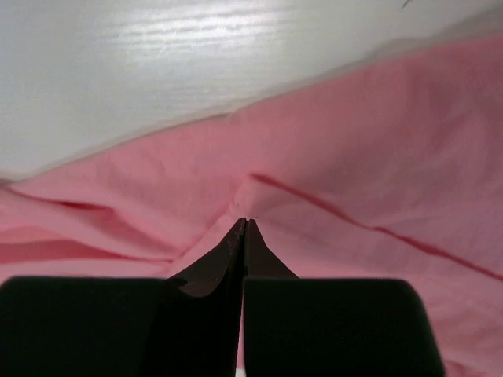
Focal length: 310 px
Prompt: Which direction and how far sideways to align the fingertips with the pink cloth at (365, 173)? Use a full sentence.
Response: The lateral move that lines the hand up with the pink cloth at (365, 173) is 5.6 centimeters right.

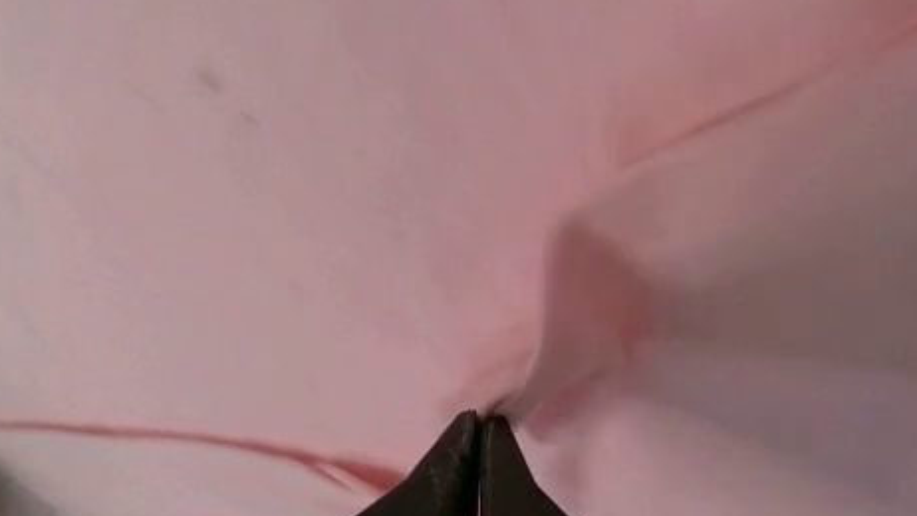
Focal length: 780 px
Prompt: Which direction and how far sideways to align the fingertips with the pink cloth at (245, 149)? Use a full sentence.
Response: The lateral move that lines the hand up with the pink cloth at (245, 149) is 5.9 centimeters left.

